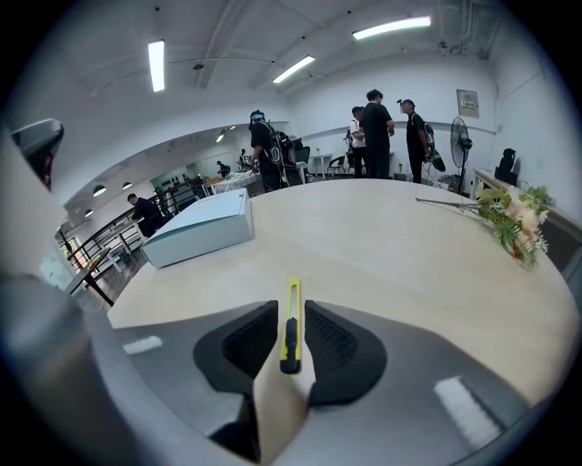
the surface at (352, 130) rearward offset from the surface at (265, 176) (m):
0.76
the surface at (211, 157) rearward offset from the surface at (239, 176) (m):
3.36
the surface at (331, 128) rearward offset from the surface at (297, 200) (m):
3.16
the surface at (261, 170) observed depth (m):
1.49
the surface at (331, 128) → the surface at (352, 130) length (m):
1.81
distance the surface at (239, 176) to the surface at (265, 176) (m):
0.54
